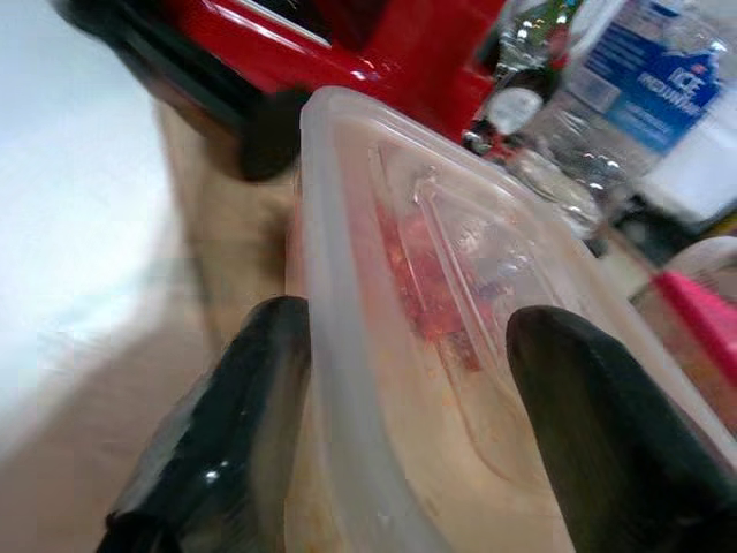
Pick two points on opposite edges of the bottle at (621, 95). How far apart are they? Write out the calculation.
Physical size: about 6.0 cm
Opposite edges: (581, 63), (677, 142)
Size in the image = sqrt((677 - 581)^2 + (142 - 63)^2) = 124 px
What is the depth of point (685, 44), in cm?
20.2
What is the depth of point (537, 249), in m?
0.208
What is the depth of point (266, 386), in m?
0.067
